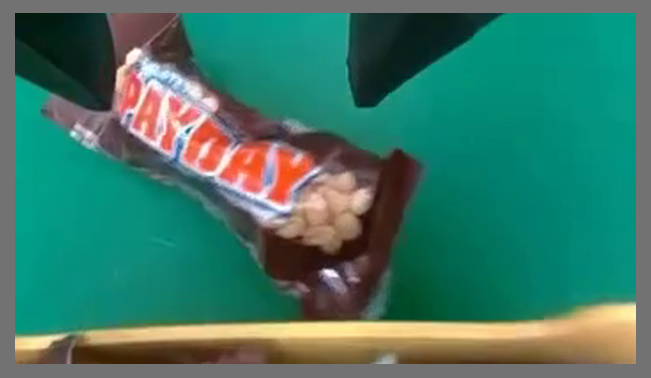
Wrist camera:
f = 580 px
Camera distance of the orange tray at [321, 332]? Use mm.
95 mm
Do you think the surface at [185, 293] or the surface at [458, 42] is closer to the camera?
the surface at [458, 42]
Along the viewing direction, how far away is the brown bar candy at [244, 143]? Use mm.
125 mm
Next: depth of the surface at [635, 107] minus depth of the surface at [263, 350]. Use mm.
39 mm
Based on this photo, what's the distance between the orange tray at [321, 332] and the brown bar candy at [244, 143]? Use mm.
48 mm
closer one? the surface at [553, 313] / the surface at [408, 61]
the surface at [408, 61]
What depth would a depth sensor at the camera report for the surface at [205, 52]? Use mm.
161 mm
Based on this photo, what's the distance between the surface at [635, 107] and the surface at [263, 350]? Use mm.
105 mm
